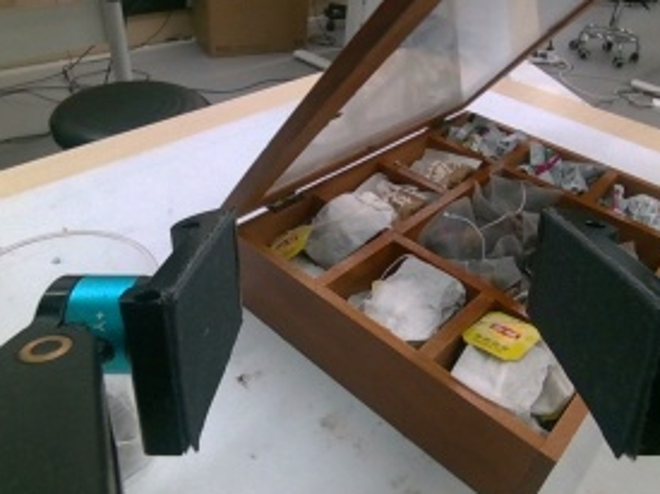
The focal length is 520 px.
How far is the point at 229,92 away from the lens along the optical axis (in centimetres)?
232.3

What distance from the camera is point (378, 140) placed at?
0.352m

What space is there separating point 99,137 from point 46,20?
1.040 m

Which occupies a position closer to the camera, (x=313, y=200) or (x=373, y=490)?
(x=373, y=490)

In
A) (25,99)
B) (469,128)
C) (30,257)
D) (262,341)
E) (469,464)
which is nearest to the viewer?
(30,257)

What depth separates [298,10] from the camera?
2.759 meters

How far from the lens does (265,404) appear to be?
0.866 ft

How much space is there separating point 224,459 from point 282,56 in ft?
9.033

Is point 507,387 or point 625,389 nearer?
point 625,389

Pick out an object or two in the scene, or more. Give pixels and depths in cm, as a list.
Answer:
- tea bag [414,300]: 25.5 cm

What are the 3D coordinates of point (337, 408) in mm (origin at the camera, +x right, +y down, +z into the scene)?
(4, 82, 264)

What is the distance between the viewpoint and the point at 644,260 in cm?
32.2

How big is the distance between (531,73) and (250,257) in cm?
269.9

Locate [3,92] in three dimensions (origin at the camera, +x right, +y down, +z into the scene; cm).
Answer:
(-133.3, -63.3, 213.3)

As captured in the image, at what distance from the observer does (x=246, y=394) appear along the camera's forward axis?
26.8 centimetres

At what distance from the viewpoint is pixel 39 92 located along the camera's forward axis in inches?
85.20

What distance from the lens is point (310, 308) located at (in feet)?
0.865

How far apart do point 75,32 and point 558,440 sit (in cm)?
200.1
